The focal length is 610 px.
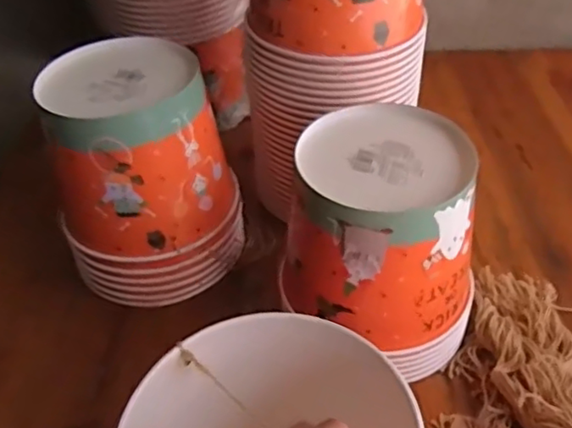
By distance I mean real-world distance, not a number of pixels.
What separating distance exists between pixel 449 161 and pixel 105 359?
328mm

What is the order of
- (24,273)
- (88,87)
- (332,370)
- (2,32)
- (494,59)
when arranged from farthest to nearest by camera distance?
(2,32), (494,59), (24,273), (88,87), (332,370)

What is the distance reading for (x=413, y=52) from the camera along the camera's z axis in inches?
21.74

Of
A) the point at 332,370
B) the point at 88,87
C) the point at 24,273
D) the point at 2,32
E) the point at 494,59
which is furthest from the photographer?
the point at 2,32

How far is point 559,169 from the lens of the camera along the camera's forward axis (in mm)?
667

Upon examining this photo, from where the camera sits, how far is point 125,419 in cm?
33.7

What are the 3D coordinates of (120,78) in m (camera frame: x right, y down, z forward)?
(-0.137, -0.113, 0.508)

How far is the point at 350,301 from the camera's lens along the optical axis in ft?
1.457

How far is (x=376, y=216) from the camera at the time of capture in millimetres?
398

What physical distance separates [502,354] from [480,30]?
0.565m

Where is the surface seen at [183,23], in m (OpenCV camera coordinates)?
(-0.109, -0.203, 0.647)

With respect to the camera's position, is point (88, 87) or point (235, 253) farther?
point (235, 253)

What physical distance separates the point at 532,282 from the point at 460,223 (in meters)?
0.184

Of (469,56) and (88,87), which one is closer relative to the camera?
(88,87)

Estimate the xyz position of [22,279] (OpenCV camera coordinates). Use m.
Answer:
(-0.244, 0.061, 0.569)

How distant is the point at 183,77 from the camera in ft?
1.614

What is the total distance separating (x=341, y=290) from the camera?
0.440 metres

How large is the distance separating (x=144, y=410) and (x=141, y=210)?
18.9 cm

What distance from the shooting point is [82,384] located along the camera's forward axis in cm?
50.8

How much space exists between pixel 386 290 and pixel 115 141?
0.234 m

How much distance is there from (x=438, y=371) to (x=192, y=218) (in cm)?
24.2

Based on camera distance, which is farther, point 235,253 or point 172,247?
point 235,253

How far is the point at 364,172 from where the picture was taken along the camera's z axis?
43.5cm
